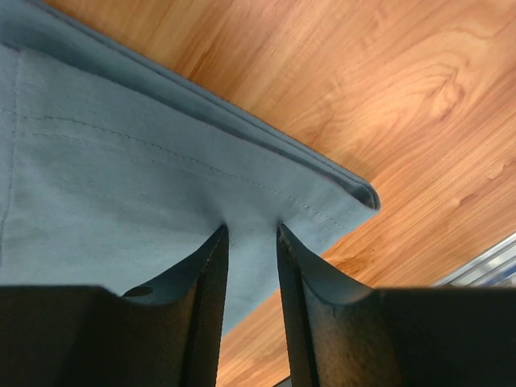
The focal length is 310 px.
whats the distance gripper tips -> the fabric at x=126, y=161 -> Approx. 0.067 meters
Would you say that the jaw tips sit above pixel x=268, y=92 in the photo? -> No
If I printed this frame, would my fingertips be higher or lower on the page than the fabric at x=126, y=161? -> Lower
